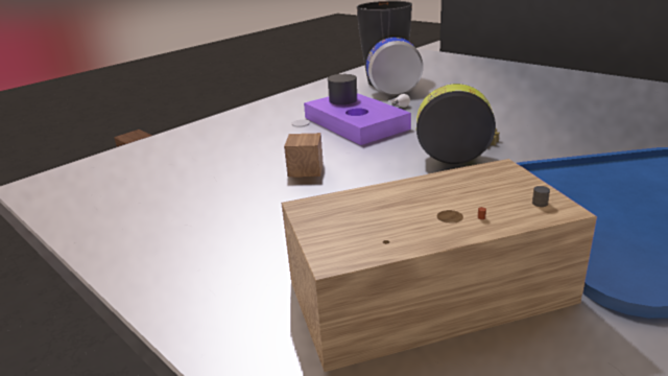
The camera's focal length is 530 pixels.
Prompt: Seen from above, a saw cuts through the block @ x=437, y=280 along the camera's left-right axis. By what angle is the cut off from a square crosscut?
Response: about 75°

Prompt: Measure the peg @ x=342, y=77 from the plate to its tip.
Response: about 3 cm

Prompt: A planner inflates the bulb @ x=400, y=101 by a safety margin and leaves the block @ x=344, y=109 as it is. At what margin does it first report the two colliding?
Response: about 3 cm

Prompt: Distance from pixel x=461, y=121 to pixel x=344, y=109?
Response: about 20 cm

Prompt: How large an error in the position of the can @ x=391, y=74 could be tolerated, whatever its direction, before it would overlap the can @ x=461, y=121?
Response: about 22 cm

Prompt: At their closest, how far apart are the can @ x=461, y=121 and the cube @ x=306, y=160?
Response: about 11 cm

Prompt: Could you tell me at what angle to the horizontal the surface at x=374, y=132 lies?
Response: about 90°

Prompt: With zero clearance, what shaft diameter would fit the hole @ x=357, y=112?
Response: about 3 cm

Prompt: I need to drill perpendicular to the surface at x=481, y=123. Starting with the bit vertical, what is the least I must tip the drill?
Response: about 90°

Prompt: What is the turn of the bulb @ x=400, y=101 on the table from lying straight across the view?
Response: about 30°

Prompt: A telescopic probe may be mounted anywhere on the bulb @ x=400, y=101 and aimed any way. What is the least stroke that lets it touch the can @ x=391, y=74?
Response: about 4 cm

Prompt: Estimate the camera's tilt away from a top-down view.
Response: about 63°

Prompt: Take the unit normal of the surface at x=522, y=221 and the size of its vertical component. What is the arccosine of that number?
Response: about 0°

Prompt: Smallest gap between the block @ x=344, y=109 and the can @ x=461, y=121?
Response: about 7 cm

